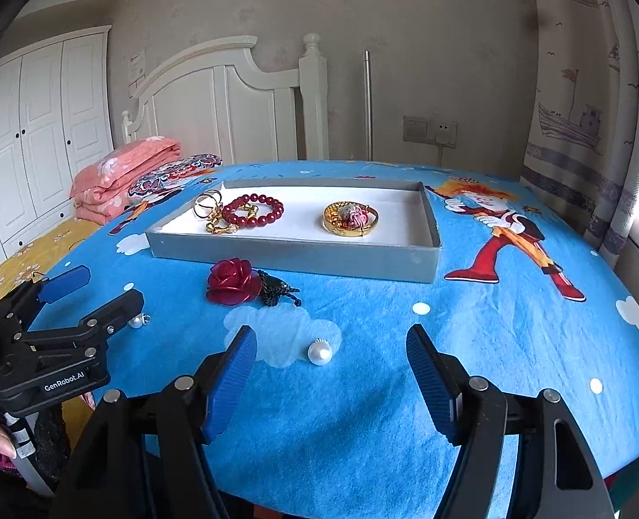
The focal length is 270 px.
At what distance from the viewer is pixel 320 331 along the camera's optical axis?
0.17 meters

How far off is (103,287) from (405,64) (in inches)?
36.64

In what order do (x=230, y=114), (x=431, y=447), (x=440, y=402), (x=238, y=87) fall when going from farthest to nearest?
(x=230, y=114) → (x=238, y=87) → (x=431, y=447) → (x=440, y=402)

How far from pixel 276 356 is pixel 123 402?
10.0 cm

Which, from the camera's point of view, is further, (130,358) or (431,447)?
(130,358)

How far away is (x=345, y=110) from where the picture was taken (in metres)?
0.82

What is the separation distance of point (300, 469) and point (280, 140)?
1.02 metres

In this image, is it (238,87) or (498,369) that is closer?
(498,369)

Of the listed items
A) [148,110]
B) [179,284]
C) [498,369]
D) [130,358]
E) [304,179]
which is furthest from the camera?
[148,110]

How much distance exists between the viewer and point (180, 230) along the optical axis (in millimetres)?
305

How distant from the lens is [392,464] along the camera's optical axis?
0.09 m

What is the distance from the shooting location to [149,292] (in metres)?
0.21

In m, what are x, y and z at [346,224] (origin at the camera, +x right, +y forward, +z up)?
(0.027, 0.266, 0.035)

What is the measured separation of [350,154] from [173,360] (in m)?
0.89

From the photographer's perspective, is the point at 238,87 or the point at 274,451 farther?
the point at 238,87

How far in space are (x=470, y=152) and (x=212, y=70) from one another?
109.0cm

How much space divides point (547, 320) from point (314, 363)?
6.95 inches

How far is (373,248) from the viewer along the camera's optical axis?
191mm

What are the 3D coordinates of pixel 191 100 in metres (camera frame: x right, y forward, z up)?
(-0.628, 1.018, 0.769)

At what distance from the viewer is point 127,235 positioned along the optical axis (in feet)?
1.10

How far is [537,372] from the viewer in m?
0.11

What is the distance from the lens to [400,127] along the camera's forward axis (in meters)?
0.78

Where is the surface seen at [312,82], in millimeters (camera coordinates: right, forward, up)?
(-29, 753, 589)
